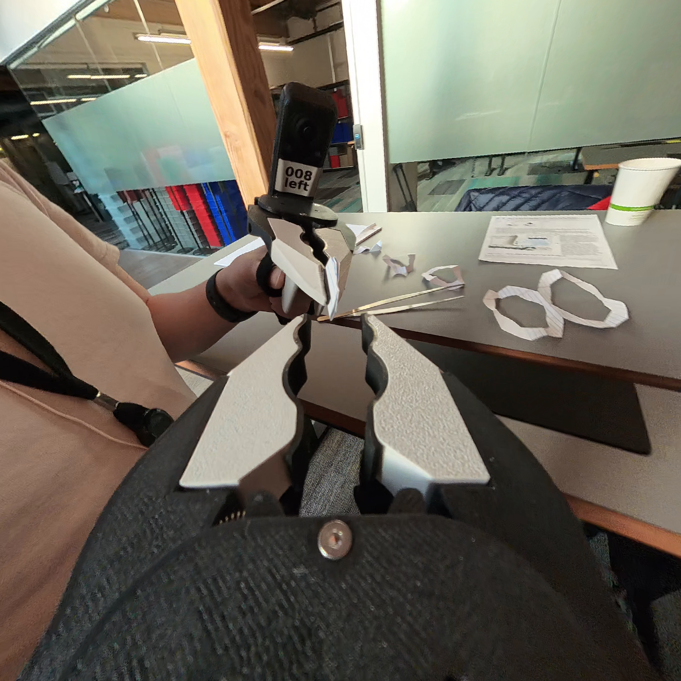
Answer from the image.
is the point at column 660, row 639 more distant from the lens than the dark tabletop near column 479, row 324
Yes.

does the paper cup near column 641, row 195 exceed 320 mm in distance from the camera
Yes.

in the picture how much farther away the point at column 1, row 83 is than the printed sheet near column 545, row 241
Answer in mm.
3756

How far is the point at column 219, row 498 from where the picture was taken, in mm?
60

Tell me whether the point at column 156, row 88 is closer to the camera than the point at column 278, row 437.
No.

Give me the direct distance from the dark tabletop near column 479, row 324 to the paper cup near column 641, row 195. Answer in mm.
474

Compute the depth of the point at column 609, row 62 in camera coordinates. Answer in mm.
1449

